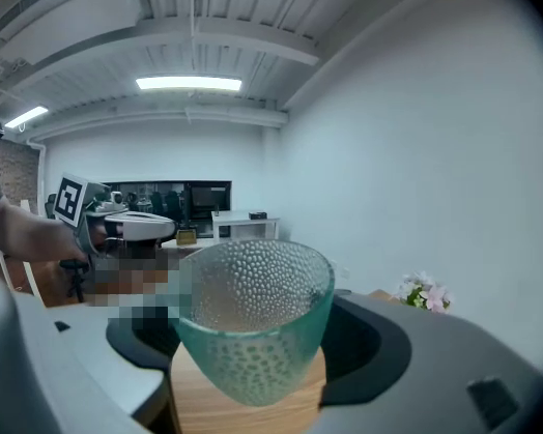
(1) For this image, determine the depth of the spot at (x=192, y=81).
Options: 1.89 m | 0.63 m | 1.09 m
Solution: 1.09 m
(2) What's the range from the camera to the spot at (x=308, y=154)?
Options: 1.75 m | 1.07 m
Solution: 1.75 m
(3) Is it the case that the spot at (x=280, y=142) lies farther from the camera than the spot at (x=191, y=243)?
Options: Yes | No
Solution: No
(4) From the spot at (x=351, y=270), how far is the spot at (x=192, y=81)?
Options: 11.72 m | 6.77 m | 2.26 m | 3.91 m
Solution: 2.26 m
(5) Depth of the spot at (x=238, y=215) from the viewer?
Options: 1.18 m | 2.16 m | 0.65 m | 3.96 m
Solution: 2.16 m
